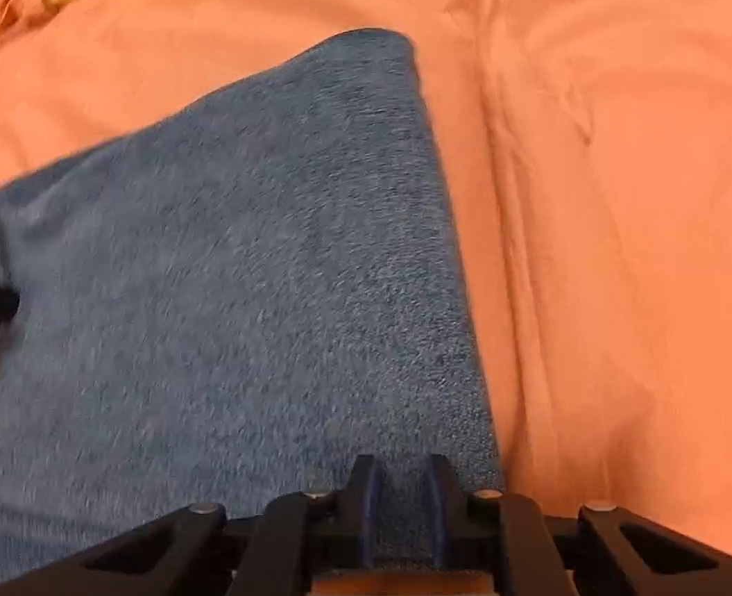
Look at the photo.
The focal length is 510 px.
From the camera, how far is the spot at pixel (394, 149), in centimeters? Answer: around 20.8 cm
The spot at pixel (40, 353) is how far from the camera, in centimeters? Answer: around 21.9 cm
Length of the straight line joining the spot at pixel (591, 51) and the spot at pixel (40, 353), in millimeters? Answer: around 353 mm
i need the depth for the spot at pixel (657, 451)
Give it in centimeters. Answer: around 16.2 cm
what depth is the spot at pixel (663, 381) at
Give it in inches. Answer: around 6.9 in
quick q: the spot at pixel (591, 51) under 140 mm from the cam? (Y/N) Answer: N
